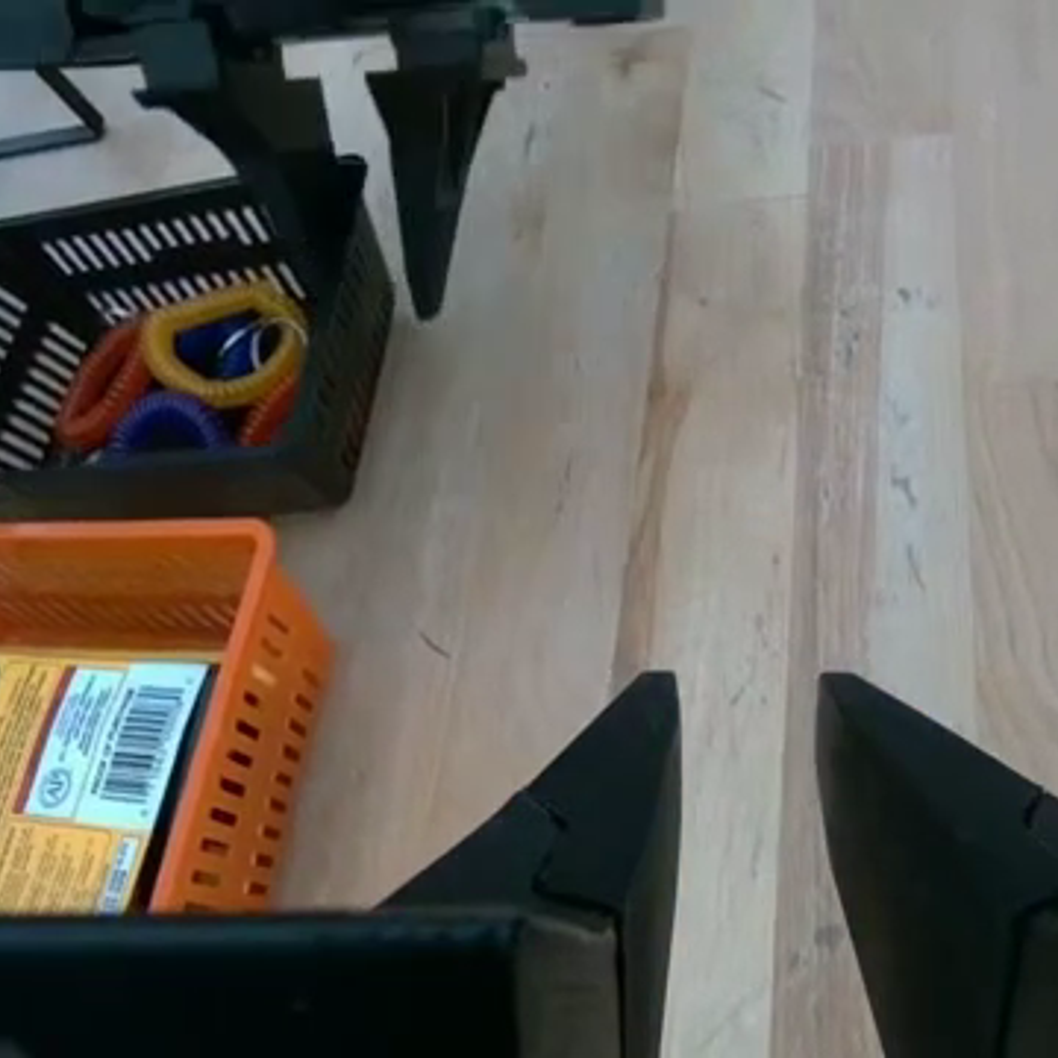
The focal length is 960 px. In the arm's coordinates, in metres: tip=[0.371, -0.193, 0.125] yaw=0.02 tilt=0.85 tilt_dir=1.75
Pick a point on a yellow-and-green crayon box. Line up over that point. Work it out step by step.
Yellow-and-green crayon box: pixel (1, 771)
Where the gripper would land: (804, 880)
Offset right in the image ≈ -0.199 m
Offset up in the image ≈ 0.027 m
Image right, in the arm's axes = (cos(yaw), sin(yaw)) = (cos(0.02), sin(0.02)) = (1.000, 0.020)
Image up, in the arm's axes = (-sin(yaw), cos(yaw)) = (-0.020, 1.000)
Move = offset right × image right + offset up × image up = -0.199 × (1.000, 0.020) + 0.027 × (-0.020, 1.000) = (-0.200, 0.023) m
Target = tip + move = (0.371, -0.193) + (-0.200, 0.023) = (0.171, -0.170) m
Length of the move = √((-0.200)² + 0.023²) = 0.201 m
Lined up already (within 0.02 m)? 0.201 ≥ 0.02, so no
